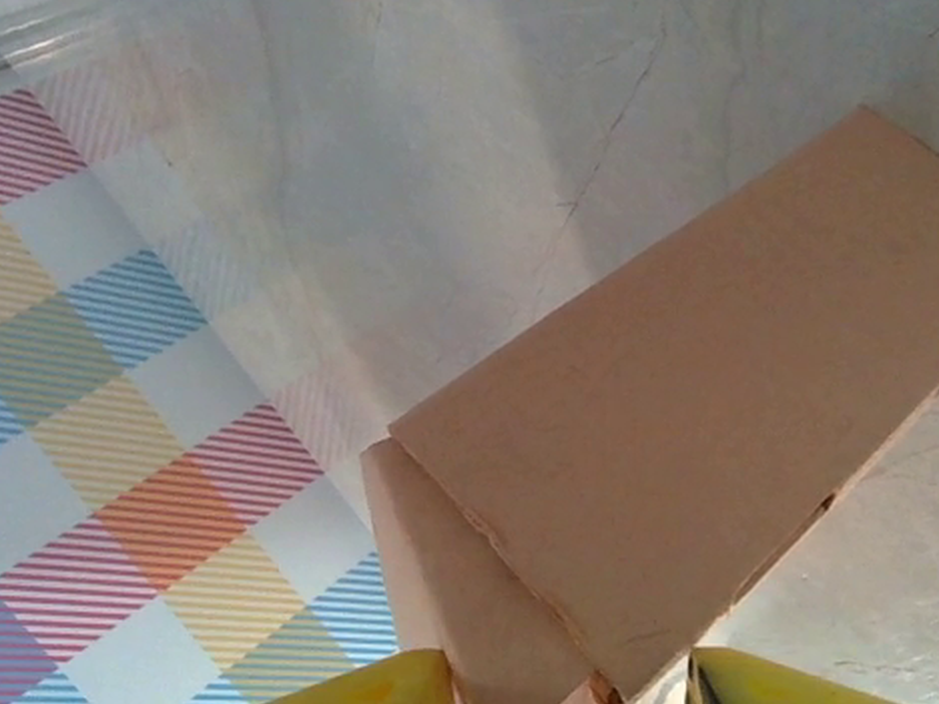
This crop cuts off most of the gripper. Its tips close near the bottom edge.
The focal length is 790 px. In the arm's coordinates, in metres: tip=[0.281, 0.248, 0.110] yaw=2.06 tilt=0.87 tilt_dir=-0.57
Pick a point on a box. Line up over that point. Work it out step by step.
Box: at (729, 410)
Going straight down, the gripper lands at: (571, 687)
Gap right in the image ≈ -0.007 m, ignoring height (the point only appears right of the landing spot because of the viewpoint)
Gap up in the image ≈ 0.017 m
Image right, in the arm's axes = (cos(yaw), sin(yaw)) = (cos(2.06), sin(2.06)) = (-0.470, 0.883)
Image up, in the arm's axes = (-sin(yaw), cos(yaw)) = (-0.883, -0.470)
Move = gap right × image right + gap up × image up = -0.007 × (-0.470, 0.883) + 0.017 × (-0.883, -0.470) = (-0.012, -0.014) m
Target = tip + move = (0.281, 0.248) + (-0.012, -0.014) = (0.269, 0.234) m
Length of the move = √((-0.012)² + (-0.014)²) = 0.018 m
Lined up before the move (within 0.02 m)? 0.018 < 0.02, so yes
